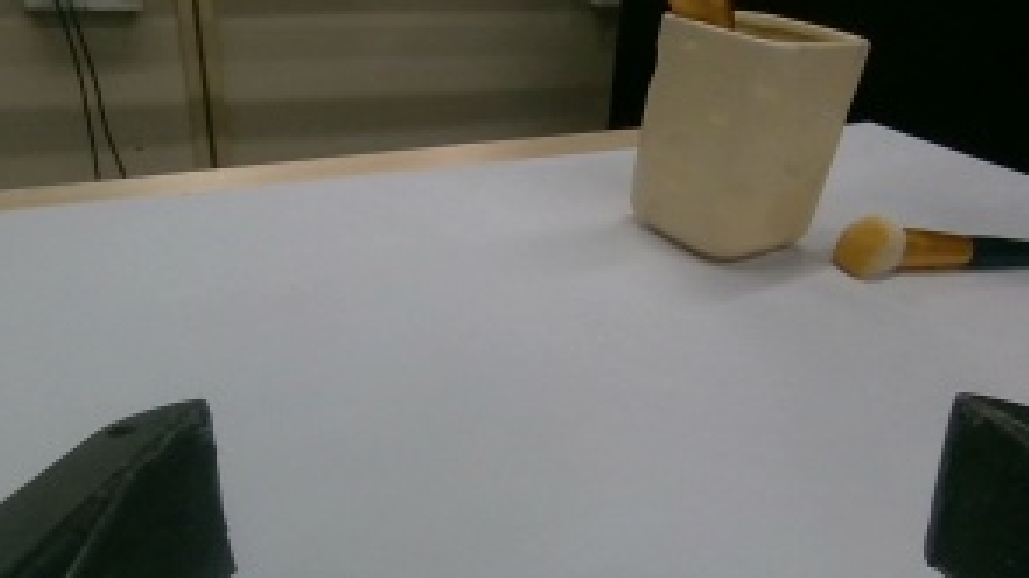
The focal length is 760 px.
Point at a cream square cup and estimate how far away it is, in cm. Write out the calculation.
Position in the image: (747, 127)
Edge pixels: (646, 112), (829, 158)
Apparent size = sqrt((829 - 646)^2 + (158 - 112)^2) = 189 px
Physical size ≈ 9.5 cm
Depth = focal length * physical size / apparent size = 760 * 9.5 / 189 = 38.2 cm
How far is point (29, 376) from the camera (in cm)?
26.3
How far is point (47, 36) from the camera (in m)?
1.215
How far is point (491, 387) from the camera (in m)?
0.285
